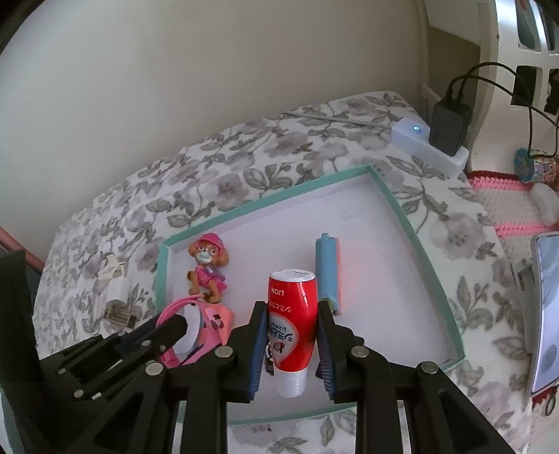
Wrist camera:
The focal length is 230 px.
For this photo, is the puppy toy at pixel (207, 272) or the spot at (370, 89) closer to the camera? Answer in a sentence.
Between the spot at (370, 89) and the puppy toy at pixel (207, 272), the nearer to the camera turns out to be the puppy toy at pixel (207, 272).
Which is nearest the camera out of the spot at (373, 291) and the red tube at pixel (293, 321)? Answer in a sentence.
The spot at (373, 291) and the red tube at pixel (293, 321) differ in depth, and the closer of them is the red tube at pixel (293, 321).
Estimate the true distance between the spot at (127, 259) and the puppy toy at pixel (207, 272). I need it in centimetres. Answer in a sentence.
From the spot at (127, 259) to the puppy toy at pixel (207, 272) it is 22.7 centimeters.
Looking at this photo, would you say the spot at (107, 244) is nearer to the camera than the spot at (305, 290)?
No.
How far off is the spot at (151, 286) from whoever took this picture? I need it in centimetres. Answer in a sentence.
The image puts the spot at (151, 286) at a depth of 30.0 centimeters.
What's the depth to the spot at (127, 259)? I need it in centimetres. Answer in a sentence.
From the lens, the spot at (127, 259) is about 35.3 centimeters away.
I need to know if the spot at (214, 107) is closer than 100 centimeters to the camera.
Yes.
